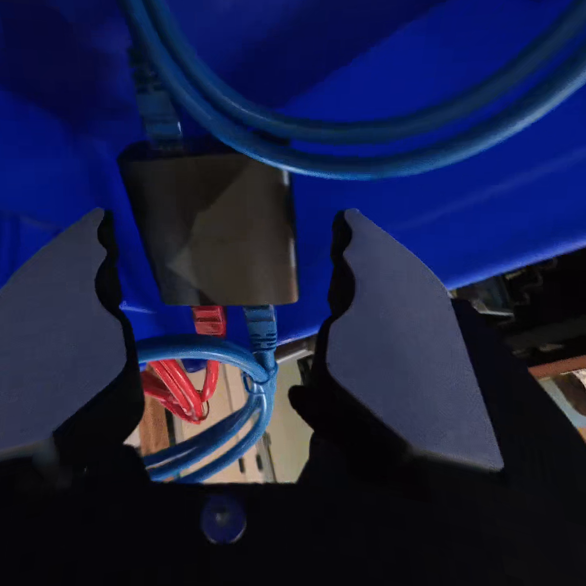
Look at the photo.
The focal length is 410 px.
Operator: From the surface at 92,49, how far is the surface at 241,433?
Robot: roughly 5198 mm
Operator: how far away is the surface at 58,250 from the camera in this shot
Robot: roughly 95 mm
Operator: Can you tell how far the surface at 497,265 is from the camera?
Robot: roughly 145 mm
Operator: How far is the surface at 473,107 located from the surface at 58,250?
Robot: roughly 104 mm
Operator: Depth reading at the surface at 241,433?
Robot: roughly 5007 mm
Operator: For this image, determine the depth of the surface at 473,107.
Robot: roughly 94 mm
